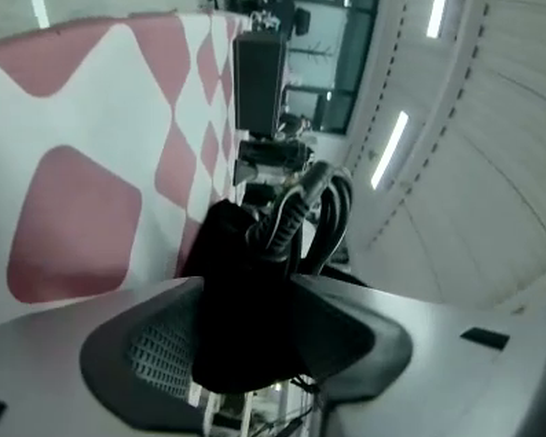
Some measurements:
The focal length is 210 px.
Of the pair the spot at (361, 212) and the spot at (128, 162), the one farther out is the spot at (361, 212).
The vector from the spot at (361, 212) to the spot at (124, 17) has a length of 4.4m.
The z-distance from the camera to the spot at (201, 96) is 0.2m.
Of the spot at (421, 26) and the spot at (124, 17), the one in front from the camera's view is the spot at (124, 17).
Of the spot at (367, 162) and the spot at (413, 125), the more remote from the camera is the spot at (367, 162).
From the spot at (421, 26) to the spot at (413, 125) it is 1.5m.
